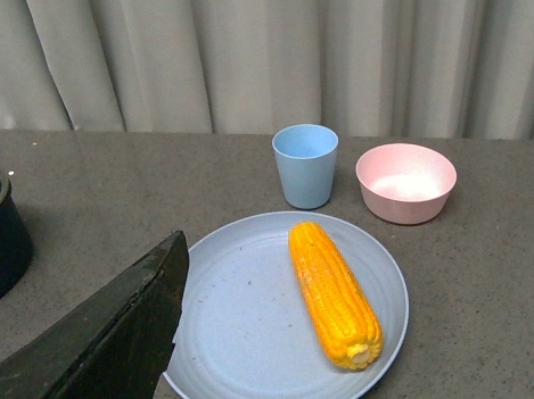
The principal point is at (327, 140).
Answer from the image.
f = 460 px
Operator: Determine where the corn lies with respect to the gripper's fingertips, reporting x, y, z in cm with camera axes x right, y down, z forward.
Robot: (0.7, 12.2, 25.8)
